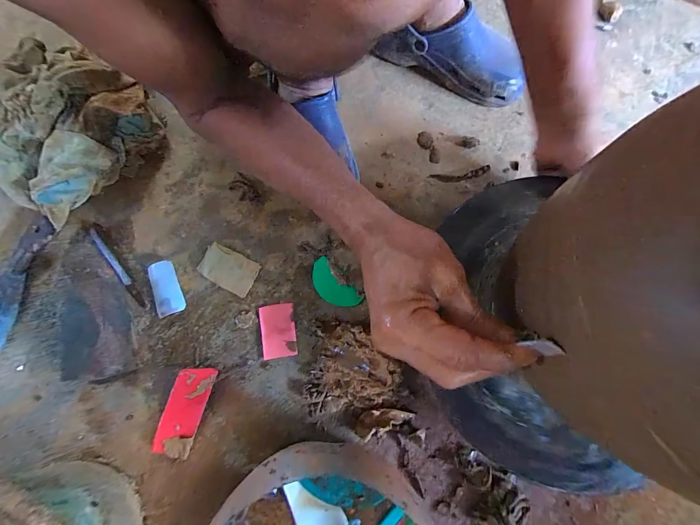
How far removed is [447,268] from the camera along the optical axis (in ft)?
0.700

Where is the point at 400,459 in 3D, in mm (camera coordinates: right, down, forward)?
(65, 252, 411)

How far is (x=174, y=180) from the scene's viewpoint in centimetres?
48.7

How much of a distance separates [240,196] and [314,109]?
0.169 metres

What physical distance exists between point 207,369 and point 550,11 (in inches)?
21.62

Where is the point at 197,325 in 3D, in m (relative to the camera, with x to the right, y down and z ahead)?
(-0.212, 0.088, 0.445)

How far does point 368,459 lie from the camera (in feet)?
1.071

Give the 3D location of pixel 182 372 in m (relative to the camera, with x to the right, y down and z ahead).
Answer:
(-0.219, 0.144, 0.420)

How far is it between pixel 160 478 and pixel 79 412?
0.451 feet

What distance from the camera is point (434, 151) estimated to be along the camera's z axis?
50.2 cm

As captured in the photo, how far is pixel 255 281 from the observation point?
457 mm

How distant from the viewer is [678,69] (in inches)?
21.35

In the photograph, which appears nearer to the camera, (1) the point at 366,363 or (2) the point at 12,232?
(1) the point at 366,363

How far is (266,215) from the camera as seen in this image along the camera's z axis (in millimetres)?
479

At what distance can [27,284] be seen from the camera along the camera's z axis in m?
0.444

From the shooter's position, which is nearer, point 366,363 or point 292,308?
point 366,363

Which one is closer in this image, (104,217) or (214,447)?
(214,447)

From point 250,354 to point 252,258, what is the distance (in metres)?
0.134

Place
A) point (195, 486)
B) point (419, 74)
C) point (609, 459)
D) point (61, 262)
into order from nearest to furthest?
1. point (609, 459)
2. point (195, 486)
3. point (61, 262)
4. point (419, 74)

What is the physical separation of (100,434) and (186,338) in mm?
153

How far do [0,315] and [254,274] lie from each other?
0.340 m

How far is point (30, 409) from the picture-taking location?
1.369 feet

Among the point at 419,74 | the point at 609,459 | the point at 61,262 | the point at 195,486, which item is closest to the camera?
the point at 609,459
